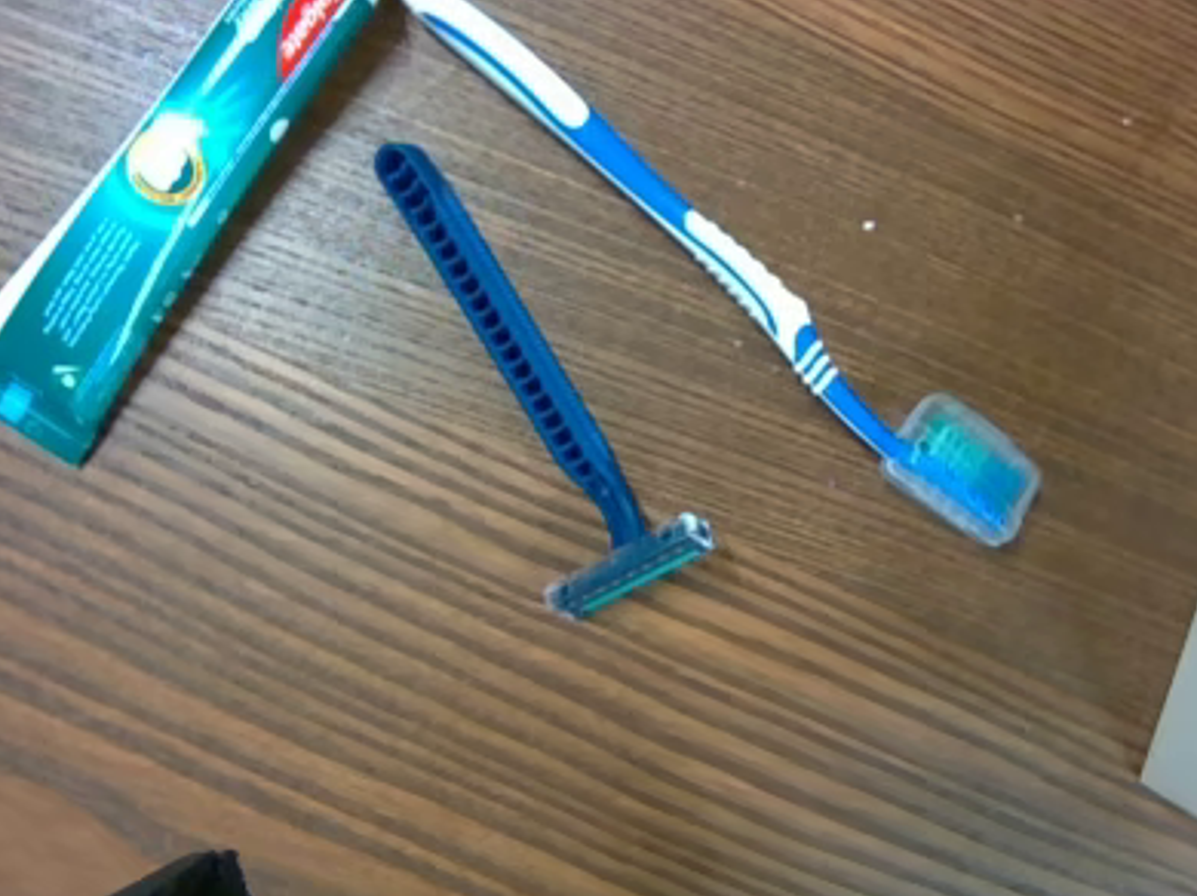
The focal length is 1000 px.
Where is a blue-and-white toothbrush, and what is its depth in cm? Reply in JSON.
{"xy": [959, 467], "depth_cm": 23.5}
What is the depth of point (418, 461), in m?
0.234
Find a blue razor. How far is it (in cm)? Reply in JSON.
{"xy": [652, 553], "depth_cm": 22.4}
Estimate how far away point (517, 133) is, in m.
0.231
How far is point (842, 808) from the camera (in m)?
0.255
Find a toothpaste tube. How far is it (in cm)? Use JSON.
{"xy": [44, 351], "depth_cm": 21.4}
